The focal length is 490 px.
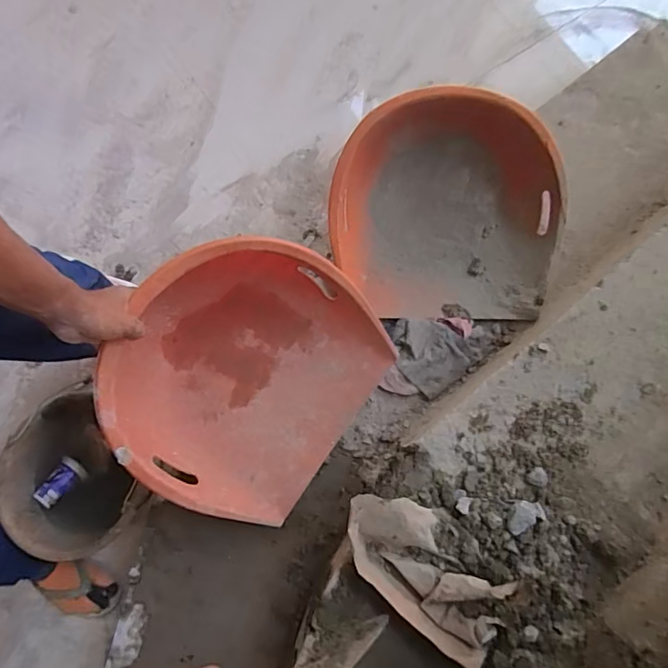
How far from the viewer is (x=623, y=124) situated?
106.5 cm

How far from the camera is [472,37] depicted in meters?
1.333

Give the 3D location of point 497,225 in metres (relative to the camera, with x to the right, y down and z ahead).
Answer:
(0.334, -0.221, 1.002)

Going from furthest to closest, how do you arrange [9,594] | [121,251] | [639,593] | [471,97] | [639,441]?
[121,251] > [9,594] > [471,97] > [639,441] > [639,593]

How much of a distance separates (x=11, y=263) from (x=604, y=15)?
5.032 feet

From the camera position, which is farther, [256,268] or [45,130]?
[45,130]

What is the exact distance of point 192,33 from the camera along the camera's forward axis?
52.98 inches

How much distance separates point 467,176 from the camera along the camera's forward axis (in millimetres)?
984

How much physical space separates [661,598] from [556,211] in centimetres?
66.6

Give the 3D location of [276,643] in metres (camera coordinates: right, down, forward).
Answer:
(-0.102, 0.554, 0.881)

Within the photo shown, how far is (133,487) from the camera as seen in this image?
0.851 m

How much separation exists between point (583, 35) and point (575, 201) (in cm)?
58.9

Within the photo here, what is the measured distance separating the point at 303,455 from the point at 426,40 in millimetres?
1144

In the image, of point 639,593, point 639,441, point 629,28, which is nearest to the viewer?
point 639,593

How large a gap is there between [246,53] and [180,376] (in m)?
0.987

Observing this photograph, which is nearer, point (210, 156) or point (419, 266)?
point (419, 266)

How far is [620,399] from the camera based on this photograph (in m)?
0.790

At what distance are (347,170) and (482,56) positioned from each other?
680 mm

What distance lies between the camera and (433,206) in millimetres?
1015

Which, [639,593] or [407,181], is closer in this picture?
[639,593]

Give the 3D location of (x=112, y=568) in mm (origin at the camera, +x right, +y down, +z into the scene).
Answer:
(-449, 477, 998)

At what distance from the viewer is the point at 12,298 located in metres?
0.510

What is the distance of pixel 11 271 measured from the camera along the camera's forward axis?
47.5 centimetres
